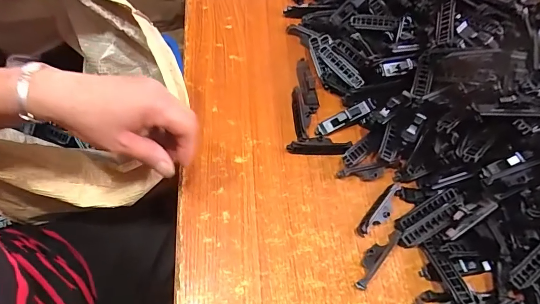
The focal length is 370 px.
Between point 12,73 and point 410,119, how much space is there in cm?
42.5

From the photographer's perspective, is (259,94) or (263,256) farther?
(259,94)

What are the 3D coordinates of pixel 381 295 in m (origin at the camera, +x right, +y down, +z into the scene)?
(0.117, 0.154, 0.409)

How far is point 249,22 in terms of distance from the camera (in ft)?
1.839

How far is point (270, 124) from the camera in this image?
1.560ft

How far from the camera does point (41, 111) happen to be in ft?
0.923

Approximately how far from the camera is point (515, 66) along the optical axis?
1.564ft

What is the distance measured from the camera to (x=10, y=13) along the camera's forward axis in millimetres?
465

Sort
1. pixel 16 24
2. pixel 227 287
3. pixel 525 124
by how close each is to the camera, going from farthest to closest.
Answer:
pixel 16 24 > pixel 525 124 > pixel 227 287

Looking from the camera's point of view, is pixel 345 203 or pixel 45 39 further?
pixel 45 39

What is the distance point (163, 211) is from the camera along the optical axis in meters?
0.500

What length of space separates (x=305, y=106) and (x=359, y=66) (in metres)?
0.087

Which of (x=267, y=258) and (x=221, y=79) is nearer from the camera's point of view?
(x=267, y=258)

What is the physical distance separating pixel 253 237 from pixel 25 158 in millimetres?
268

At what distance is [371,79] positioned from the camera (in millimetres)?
494

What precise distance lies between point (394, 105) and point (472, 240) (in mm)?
172

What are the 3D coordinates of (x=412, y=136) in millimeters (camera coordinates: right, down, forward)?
(168, -18, 464)

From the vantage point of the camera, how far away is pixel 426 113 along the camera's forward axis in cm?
46.7

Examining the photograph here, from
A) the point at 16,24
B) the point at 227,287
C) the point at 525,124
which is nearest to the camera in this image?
the point at 227,287

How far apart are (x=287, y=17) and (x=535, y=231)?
0.411 metres

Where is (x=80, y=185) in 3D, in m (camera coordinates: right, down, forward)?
(-0.223, 0.039, 0.405)

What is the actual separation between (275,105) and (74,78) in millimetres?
257

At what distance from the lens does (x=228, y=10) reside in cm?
55.3
